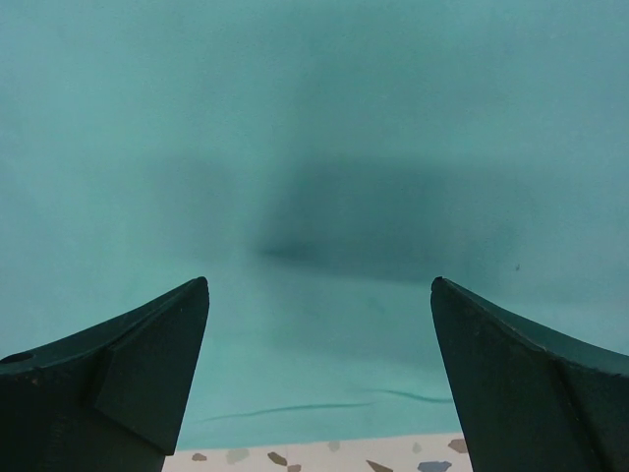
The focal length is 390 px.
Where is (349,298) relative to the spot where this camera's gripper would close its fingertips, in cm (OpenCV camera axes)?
(1.4, 0.8, 3.0)

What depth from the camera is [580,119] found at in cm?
13.6

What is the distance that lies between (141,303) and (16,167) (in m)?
0.082

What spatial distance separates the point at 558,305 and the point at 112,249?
20.5cm

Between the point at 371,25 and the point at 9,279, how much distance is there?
212 mm

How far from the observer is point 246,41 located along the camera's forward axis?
0.453ft

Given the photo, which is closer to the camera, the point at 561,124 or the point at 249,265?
the point at 561,124

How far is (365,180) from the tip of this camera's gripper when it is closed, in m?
0.047

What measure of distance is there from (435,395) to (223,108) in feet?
0.556

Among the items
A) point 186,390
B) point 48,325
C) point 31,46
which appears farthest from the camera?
point 48,325

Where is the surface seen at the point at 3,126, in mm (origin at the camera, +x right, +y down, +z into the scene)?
(-135, -49, 162)

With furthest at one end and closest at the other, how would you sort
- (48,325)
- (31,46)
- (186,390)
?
(48,325), (31,46), (186,390)

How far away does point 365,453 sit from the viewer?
8.74 inches

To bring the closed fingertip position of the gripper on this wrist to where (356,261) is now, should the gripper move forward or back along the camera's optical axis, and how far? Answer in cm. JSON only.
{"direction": "forward", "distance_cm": 2.1}

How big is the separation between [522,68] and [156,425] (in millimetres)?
160

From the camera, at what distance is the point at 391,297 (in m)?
0.176

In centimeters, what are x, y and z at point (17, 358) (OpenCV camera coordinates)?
(-5.7, 2.2, 7.2)

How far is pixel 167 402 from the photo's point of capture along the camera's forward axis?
11.0cm

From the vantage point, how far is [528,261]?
16.1cm

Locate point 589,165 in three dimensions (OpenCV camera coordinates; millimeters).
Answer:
(100, -29, 143)

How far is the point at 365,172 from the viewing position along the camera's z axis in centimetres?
15.3

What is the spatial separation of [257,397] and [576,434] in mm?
175

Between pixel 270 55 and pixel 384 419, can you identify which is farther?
pixel 384 419

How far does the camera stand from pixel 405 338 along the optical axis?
18.5 centimetres

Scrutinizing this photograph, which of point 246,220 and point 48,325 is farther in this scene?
point 48,325

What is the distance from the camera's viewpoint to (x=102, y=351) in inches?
3.11

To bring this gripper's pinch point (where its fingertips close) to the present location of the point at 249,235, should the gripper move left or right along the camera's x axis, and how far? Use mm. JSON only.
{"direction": "left", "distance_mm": 31}
